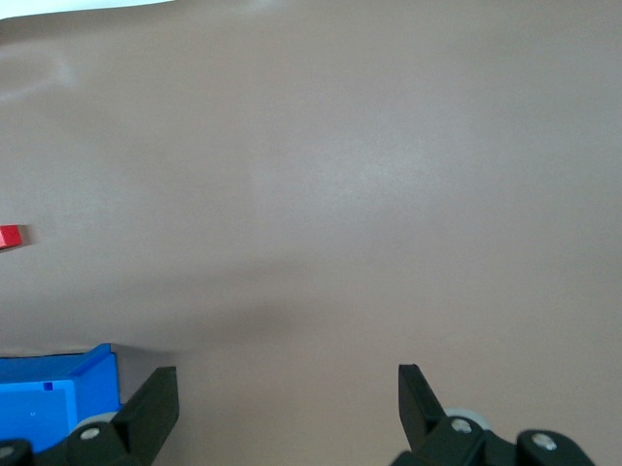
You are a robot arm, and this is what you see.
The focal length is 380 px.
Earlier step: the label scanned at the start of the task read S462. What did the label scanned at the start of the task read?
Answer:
S462
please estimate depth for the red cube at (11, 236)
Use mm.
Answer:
~654 millimetres
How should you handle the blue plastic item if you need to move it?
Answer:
Grip it gently by a wall or rim and lift it slowly, so it doesn't bend or tip.
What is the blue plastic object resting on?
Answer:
A plain greyish-beige surface
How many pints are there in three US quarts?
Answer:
Six pints
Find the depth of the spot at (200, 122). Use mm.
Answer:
~659 millimetres
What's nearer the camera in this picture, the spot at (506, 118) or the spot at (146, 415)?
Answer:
The spot at (146, 415)
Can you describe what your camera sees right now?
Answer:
A mostly bare greyish-beige surface is seen past two black gripper fingers, with a blue plastic container at the lower left and a small red block at the left edge.
